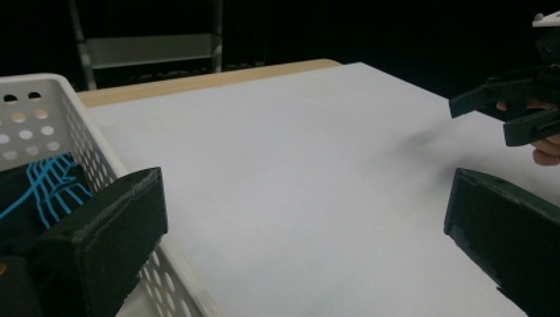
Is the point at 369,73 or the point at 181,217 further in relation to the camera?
the point at 369,73

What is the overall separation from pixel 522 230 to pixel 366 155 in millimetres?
307

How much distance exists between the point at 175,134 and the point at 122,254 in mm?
297

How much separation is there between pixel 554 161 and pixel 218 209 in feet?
1.18

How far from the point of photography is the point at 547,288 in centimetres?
6.1

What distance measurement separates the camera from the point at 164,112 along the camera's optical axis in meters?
0.38

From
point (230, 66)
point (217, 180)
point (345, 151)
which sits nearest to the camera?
point (217, 180)

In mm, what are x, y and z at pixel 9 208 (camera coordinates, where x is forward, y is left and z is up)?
(196, 186, -34)

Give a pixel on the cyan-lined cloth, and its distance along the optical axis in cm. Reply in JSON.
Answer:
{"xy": [42, 184], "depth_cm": 21.3}

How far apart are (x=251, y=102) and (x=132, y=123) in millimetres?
169

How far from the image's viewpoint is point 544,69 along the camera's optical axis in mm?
300

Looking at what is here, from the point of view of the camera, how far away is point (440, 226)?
0.925 feet

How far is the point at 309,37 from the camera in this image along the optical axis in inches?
63.67

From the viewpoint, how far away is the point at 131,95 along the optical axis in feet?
1.45

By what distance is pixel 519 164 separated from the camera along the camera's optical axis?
407 millimetres

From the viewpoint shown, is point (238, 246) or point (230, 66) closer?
point (238, 246)

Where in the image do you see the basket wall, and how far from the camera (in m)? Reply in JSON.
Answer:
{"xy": [40, 112], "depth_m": 0.242}

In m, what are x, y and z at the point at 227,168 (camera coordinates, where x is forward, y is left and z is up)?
(0.305, 0.056, -0.010)

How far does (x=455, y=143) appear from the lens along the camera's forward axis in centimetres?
42.9
